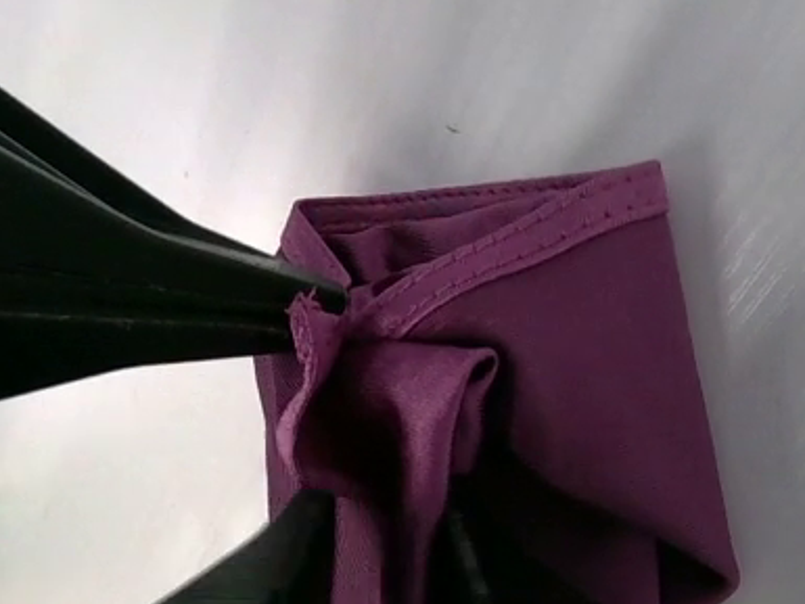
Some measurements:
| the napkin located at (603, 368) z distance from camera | 0.122 m. |
